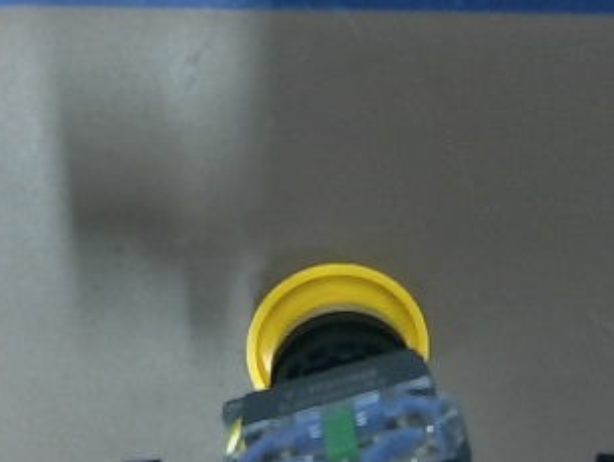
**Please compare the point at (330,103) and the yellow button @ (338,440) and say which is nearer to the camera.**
The yellow button @ (338,440).

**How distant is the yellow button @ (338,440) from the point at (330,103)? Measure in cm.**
7.4 cm.

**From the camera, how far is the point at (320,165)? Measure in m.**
0.195 m.

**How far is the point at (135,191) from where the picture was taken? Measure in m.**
0.195 m.

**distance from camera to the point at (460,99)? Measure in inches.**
7.5 in.

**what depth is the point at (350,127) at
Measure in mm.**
192 mm.

